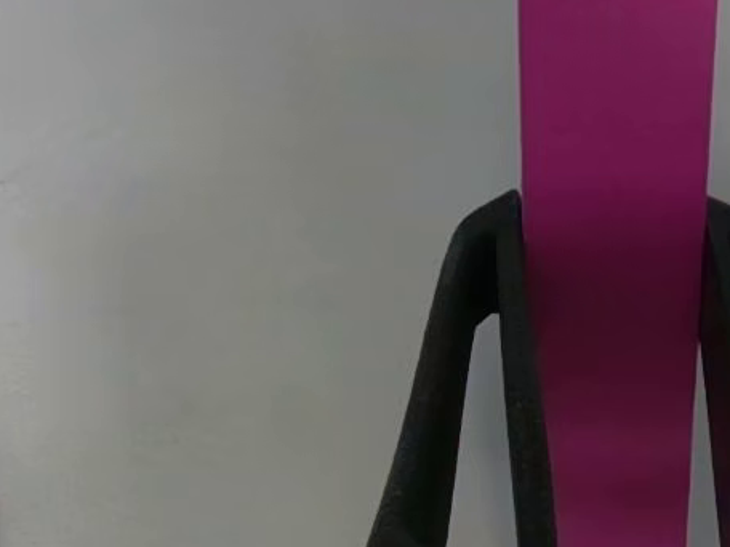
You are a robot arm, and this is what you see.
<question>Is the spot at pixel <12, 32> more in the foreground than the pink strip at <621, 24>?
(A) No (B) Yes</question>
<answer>(A)</answer>
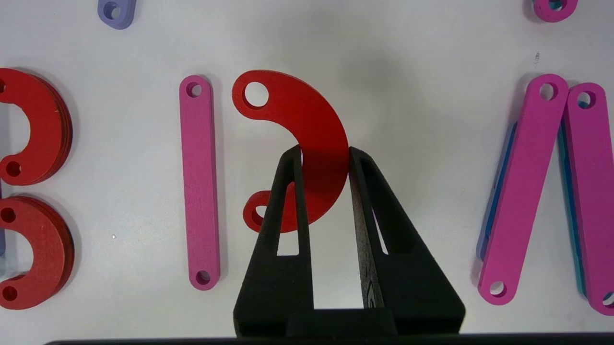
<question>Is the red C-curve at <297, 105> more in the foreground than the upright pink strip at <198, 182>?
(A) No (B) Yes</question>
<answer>(B)</answer>
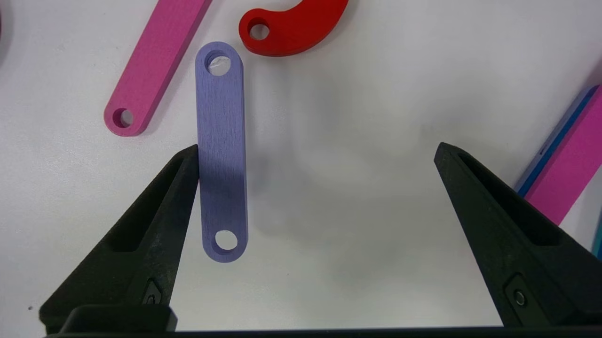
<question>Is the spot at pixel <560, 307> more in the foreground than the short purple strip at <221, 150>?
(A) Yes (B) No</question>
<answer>(A)</answer>
